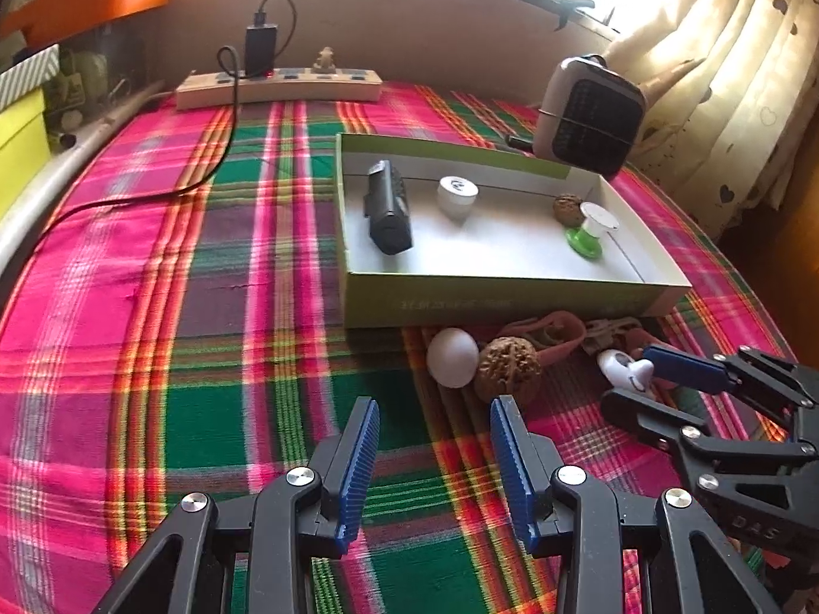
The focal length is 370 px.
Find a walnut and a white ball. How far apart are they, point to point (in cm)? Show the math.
Walnut: pixel (508, 366), depth ≈ 14.5 cm
White ball: pixel (455, 356), depth ≈ 14.8 cm
Offset across the image ≈ 2.2 cm
Depth offset = 14.8 − 14.5 = 0.3 cm
Straight-line distance = √(offset across the image² + depth offset²) = √(2.2² + 0.3²) = 2.2 cm
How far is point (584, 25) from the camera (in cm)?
47.9
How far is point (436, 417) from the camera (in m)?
0.152
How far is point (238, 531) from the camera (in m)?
0.062
